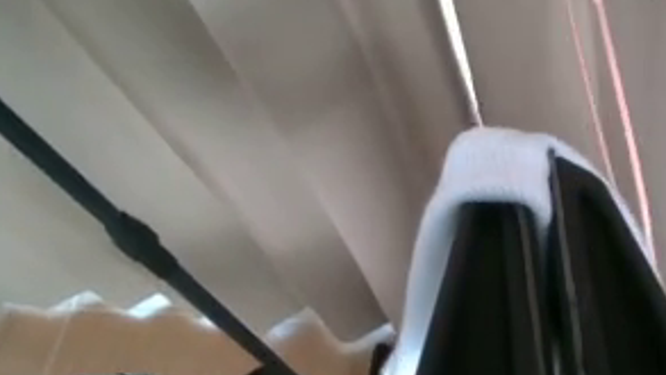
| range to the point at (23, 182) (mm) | 1196 |
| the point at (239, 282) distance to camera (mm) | 1364 |
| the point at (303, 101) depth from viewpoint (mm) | 804 |
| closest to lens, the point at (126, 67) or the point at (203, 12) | point at (203, 12) |
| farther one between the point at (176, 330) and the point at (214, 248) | point at (176, 330) |
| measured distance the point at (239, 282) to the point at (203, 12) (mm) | 748 |
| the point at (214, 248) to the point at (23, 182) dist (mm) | 289 |
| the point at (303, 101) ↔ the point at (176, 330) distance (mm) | 1009 |
